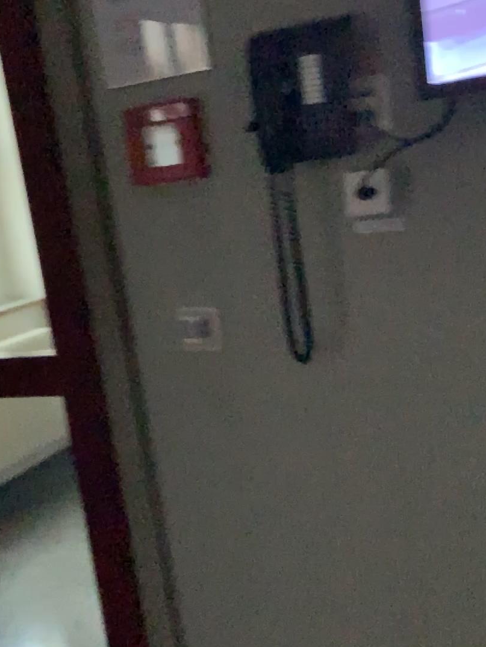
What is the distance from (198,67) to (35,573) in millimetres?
2533

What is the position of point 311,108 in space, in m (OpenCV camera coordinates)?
(0.11, -0.34, 1.53)

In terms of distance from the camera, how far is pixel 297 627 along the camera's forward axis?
6.00 ft

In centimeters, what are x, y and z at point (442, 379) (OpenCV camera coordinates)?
(33, 9, 161)

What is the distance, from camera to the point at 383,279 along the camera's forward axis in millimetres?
1616

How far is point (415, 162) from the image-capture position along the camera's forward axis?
5.06ft

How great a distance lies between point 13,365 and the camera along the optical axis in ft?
6.67

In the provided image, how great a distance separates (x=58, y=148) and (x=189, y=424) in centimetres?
59

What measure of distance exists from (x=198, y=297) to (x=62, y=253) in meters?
0.32

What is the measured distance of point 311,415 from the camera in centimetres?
172

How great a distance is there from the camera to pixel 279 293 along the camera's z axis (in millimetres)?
1692

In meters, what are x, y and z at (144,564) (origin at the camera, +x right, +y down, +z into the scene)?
(-0.20, 0.49, 1.93)

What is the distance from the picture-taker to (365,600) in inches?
69.2

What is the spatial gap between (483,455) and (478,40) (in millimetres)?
659

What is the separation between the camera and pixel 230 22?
1.64 metres

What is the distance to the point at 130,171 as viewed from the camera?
1765mm
